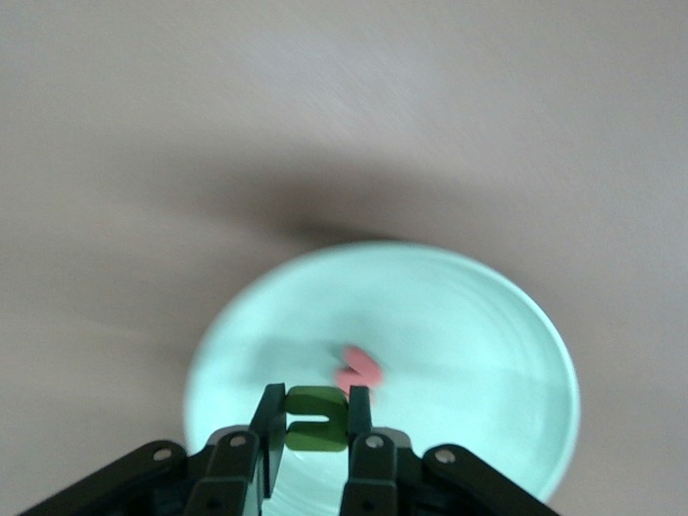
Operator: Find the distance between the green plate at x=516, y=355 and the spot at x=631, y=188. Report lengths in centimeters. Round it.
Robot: 10 centimeters
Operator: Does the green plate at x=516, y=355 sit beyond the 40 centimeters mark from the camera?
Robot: no
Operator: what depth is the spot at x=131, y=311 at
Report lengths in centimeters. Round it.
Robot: 22 centimeters
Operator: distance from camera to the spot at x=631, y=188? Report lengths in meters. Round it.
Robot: 0.20 meters
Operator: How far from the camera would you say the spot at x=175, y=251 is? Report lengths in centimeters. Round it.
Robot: 21 centimeters
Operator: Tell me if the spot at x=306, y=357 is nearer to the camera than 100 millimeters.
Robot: no
